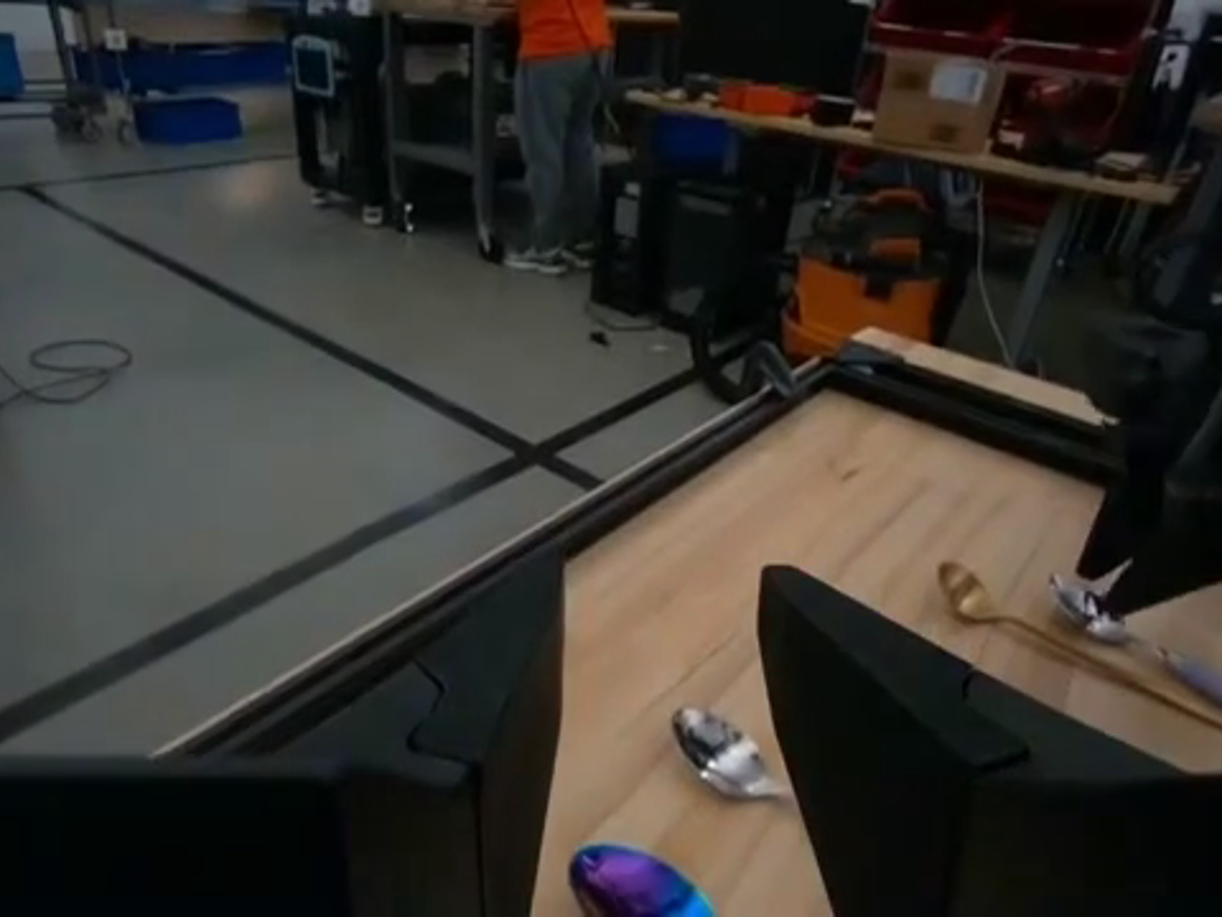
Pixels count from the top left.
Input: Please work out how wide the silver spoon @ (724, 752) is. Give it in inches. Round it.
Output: Approximately 1 inch
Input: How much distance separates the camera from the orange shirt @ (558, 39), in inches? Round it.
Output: Approximately 123 inches
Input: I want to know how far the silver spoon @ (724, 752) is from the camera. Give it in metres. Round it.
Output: Approximately 0.38 metres
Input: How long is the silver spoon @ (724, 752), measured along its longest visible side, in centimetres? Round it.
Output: Approximately 5 centimetres
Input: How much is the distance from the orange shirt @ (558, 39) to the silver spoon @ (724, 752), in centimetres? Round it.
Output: Approximately 327 centimetres
